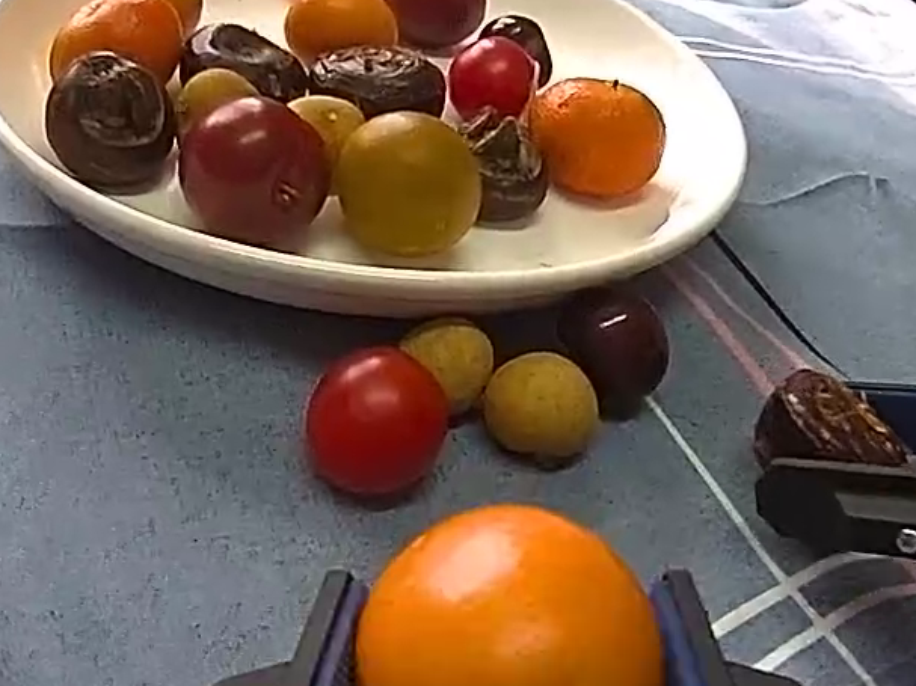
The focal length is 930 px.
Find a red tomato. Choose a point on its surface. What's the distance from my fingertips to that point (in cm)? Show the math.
Where the fingertips would meet: pixel (502, 612), depth: about 13.1 cm
Red tomato: pixel (376, 418), depth: about 18.8 cm
Forward = object depth - fingertip depth = 18.8 - 13.1 = 5.7 cm
Right of the fingertips: about -2.6 cm
Down from the fingertips: about -2.5 cm
Total distance = sqrt(forward^2 + right^2 + down^2) = sqrt(5.7^2 + (-2.6)^2 + (-2.5)^2) = 6.7 cm
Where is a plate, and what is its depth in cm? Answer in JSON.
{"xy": [6, 58], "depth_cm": 24.8}
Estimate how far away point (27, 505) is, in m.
0.170
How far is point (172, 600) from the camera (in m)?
0.167
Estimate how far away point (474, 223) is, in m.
0.272
